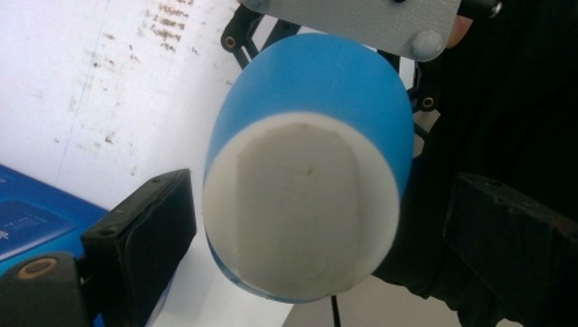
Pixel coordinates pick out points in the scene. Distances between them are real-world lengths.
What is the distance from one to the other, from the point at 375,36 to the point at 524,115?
0.317 m

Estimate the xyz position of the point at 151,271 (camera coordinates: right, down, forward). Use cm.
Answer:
(-3.4, 2.7, 7.3)

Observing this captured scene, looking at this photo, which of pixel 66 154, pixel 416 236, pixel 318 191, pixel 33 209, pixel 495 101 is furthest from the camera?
pixel 416 236

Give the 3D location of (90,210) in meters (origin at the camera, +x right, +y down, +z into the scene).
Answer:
(-0.209, 0.050, 0.311)

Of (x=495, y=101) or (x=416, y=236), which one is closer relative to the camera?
(x=495, y=101)

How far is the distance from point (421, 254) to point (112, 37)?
43.4 centimetres

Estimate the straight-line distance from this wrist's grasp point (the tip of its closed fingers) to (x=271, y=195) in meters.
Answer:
0.046

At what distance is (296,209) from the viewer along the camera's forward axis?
0.069 meters

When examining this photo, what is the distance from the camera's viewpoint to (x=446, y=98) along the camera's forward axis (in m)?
0.369

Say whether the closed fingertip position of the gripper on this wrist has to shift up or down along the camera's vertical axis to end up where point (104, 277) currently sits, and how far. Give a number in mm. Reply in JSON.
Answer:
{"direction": "down", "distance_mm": 18}

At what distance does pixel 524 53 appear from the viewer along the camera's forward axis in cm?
32.7

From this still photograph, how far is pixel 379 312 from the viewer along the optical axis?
3.312 feet

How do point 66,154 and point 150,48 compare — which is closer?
point 150,48

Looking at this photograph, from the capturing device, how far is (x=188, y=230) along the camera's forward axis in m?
0.095

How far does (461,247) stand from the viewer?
0.088m

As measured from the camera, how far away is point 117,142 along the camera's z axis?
1.018ft

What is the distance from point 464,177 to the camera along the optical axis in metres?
0.087

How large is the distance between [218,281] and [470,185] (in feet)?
1.034

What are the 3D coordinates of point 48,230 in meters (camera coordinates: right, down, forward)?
(-0.213, 0.060, 0.260)

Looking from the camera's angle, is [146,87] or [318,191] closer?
[318,191]

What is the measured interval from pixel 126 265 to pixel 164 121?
0.265 meters

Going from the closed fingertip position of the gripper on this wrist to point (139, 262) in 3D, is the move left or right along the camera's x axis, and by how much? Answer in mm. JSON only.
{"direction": "left", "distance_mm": 45}

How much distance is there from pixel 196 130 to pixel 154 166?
0.205 feet

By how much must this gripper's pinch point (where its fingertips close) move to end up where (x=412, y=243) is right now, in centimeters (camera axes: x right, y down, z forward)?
(15.2, 9.8, 27.1)

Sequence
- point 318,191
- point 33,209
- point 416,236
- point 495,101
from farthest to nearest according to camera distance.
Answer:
point 416,236 > point 495,101 > point 33,209 > point 318,191

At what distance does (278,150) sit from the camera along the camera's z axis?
2.67 inches
